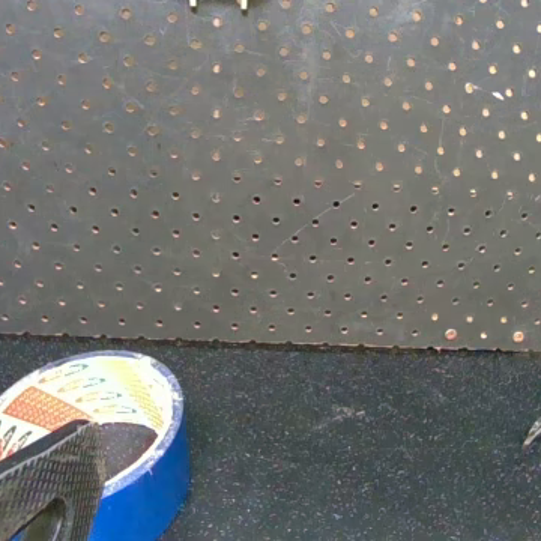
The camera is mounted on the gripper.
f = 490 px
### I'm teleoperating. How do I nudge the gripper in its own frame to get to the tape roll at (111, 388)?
12 cm left; 11 cm down; 13 cm forward

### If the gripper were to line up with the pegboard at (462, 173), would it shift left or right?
Right

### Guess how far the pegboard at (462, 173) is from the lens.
32 cm

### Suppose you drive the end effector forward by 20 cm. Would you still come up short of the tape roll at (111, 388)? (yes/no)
No

